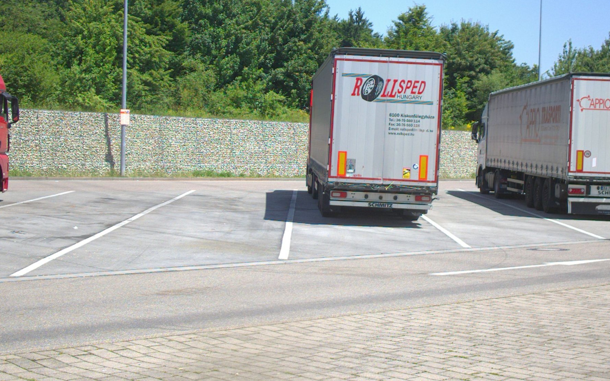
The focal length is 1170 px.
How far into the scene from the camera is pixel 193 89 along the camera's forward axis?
178 ft

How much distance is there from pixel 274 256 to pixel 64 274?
14.3ft

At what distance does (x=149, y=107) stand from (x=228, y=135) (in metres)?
3.74

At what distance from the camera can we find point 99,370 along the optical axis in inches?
308

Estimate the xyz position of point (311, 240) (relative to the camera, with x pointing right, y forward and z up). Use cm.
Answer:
(12, 2243, -96)

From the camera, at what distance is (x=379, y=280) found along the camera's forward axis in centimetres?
1547

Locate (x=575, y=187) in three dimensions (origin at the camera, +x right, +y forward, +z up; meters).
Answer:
(7.64, 33.08, 0.08)

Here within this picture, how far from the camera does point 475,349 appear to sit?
29.7ft

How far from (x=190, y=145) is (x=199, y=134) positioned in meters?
0.71

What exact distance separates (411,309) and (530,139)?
29.0 meters

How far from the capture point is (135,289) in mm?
14171

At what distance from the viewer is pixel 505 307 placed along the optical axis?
11.5 m

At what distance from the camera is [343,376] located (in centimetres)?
783

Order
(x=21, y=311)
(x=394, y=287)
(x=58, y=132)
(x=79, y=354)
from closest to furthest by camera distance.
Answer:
(x=79, y=354) → (x=21, y=311) → (x=394, y=287) → (x=58, y=132)

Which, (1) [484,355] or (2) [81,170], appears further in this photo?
(2) [81,170]

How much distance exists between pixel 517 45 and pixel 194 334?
6540 centimetres

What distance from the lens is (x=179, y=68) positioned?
55644mm

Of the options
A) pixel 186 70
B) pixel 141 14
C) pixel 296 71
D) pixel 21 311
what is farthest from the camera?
pixel 296 71

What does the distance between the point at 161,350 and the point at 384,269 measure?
9.15 m

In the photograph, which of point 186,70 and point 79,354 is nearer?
point 79,354

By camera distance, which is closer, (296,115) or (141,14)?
(141,14)

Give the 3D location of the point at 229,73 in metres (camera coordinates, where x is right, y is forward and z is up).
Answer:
(-3.64, 56.71, 5.63)

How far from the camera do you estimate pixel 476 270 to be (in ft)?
56.8
